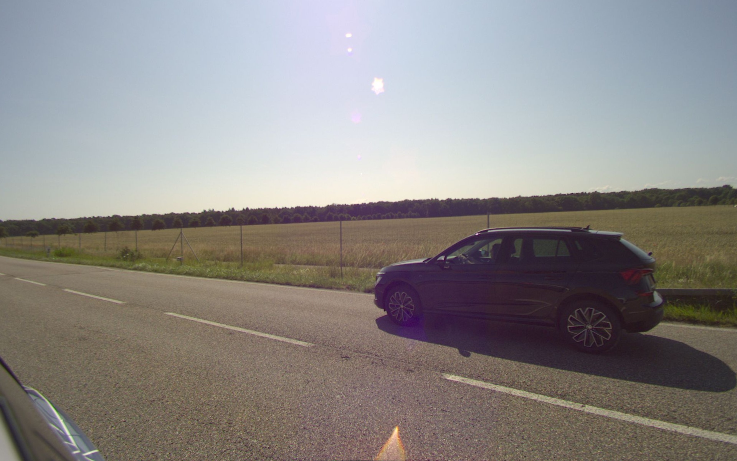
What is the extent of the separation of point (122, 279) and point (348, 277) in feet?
34.6

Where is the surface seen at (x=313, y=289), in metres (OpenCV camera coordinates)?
(-1.41, 1.68, 10.89)

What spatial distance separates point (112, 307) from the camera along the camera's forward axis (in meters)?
9.58

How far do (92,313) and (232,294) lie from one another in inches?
135

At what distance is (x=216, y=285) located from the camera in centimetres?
1337

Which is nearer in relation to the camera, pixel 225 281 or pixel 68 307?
pixel 68 307

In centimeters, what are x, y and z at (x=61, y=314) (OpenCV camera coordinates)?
(-707, 193, 897)

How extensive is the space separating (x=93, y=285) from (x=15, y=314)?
6114mm

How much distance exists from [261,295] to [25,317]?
17.3 ft

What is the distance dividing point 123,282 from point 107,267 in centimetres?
803

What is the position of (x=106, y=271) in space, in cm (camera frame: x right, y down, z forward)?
(-1317, 212, 1970)

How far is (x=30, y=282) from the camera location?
16.3 metres

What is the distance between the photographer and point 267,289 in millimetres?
11870

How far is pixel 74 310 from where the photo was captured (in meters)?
9.27

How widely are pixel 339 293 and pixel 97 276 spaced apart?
1428 cm

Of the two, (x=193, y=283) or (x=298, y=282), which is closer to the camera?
(x=298, y=282)

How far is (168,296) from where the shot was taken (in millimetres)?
11071

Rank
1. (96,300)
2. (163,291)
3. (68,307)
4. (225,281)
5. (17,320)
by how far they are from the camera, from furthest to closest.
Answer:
(225,281) → (163,291) → (96,300) → (68,307) → (17,320)

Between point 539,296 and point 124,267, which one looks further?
point 124,267

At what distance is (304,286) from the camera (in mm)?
11255

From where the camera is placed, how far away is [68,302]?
415 inches

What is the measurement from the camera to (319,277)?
42.6ft

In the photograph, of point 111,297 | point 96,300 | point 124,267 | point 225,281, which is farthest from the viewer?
point 124,267
